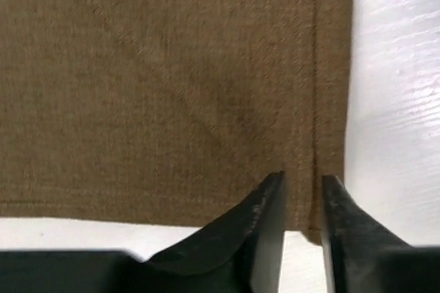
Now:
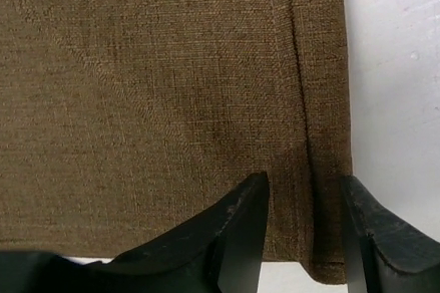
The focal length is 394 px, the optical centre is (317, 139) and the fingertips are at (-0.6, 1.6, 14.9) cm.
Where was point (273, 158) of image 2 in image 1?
[284, 141]
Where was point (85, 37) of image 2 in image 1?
[143, 30]
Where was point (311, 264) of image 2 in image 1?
[307, 230]
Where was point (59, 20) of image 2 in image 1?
[123, 15]
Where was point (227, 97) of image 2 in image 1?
[252, 90]
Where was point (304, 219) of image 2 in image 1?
[305, 191]
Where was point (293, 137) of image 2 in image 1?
[303, 125]
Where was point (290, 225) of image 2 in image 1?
[292, 195]
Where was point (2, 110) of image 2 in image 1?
[47, 84]
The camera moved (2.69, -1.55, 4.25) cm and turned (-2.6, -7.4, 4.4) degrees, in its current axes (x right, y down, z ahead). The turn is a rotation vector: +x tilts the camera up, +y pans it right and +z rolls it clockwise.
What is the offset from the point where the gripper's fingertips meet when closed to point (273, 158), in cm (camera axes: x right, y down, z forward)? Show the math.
Same point in image 1: (284, 141)
Lens distortion: small
Without the rotation = (284, 141) rotated by (2.6, 7.4, -4.4) degrees = (334, 124)
Shift in x = 334 − 273 = 61 px
Pixels from centre = 334 − 317 = 17 px
Depth = (focal length × move right − pixels from centre × move ahead) / shift = (394 × 2.69 − 17 × 4.25) / 61 = (1059.86 − 72.25) / 61 = 987.61 / 61 = 16.2 cm
Right of the camera = (x − centre x) × depth / focal length = (273 − 317) × 16.2 / 394 = -1.8 cm
Down from the camera = (y − centre y) × depth / focal length = (158 − 139) × 16.2 / 394 = 0.8 cm
From the fingertips = (right, down, depth) − fingertips = (-1.8, 0.8, 16.2) − (-0.6, 1.6, 14.9) = (-1.2, -0.8, 1.3) cm
Would the fingertips close on that exact spot? maybe
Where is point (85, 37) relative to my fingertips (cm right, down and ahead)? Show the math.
Same point in image 1: (143, 30)
Lens distortion: small
Without the rotation = (143, 30) rotated by (2.6, 7.4, -4.4) degrees = (191, 28)
Shift in x = 191 − 85 = 106 px
Pixels from centre = 191 − 317 = -126 px
Depth = (focal length × move right − pixels from centre × move ahead) / shift = (394 × 2.69 − (-126) × 4.25) / 106 = (1059.86 − (-535.5)) / 106 = 1595.36 / 106 = 15.1 cm
Right of the camera = (x − centre x) × depth / focal length = (85 − 317) × 15.1 / 394 = -8.9 cm
Down from the camera = (y − centre y) × depth / focal length = (37 − 139) × 15.1 / 394 = -3.9 cm
From the fingertips = (right, down, depth) − fingertips = (-8.9, -3.9, 15.1) − (-0.6, 1.6, 14.9) = (-8.3, -5.5, 0.2) cm
Would the fingertips close on that exact spot? no
